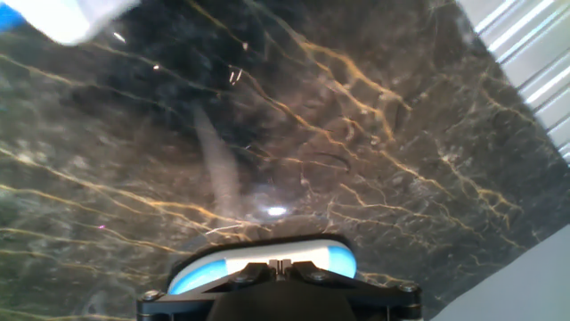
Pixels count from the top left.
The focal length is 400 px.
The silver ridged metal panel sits 273 millimetres from the camera.
